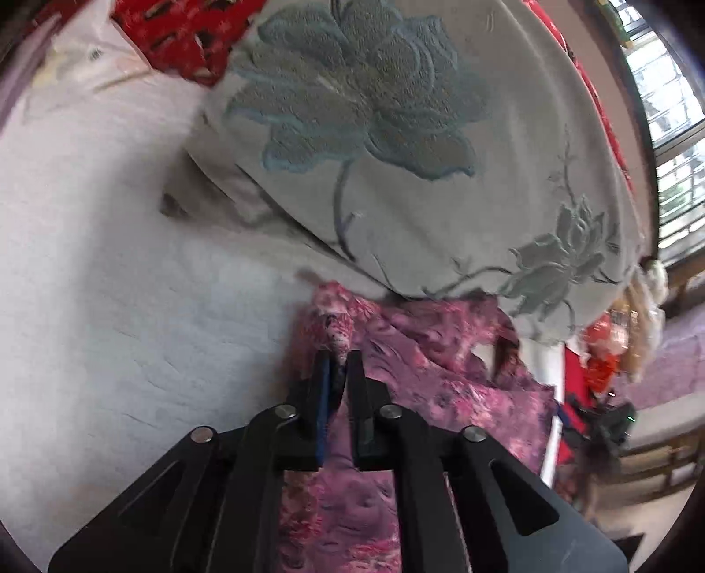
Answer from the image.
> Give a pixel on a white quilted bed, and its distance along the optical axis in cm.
x=110, y=309, 10.9cm
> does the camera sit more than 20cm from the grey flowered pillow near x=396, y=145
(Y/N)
N
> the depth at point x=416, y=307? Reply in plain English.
I'd estimate 19.6cm.
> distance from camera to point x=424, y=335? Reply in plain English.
18.8cm from the camera.
